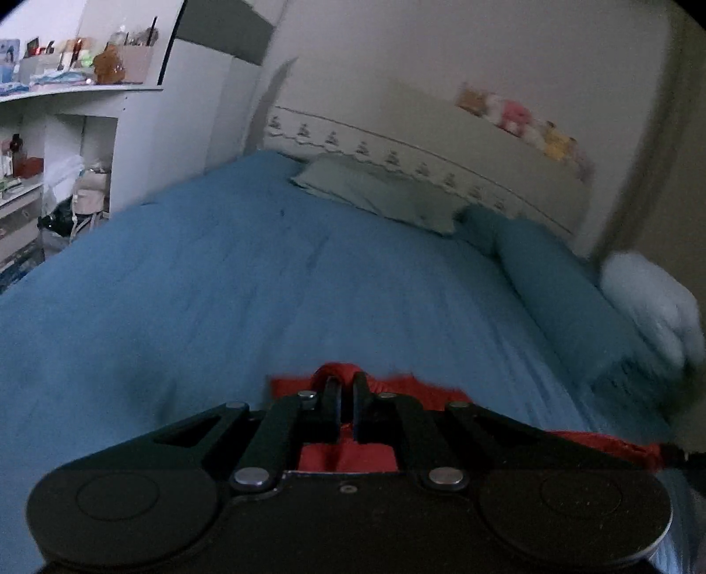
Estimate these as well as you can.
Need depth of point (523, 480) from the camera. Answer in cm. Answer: 5.3
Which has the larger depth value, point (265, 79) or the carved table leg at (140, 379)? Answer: Carved table leg not visible
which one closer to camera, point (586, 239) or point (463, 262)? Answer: point (463, 262)
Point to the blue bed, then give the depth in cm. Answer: (220, 300), 50.5 cm
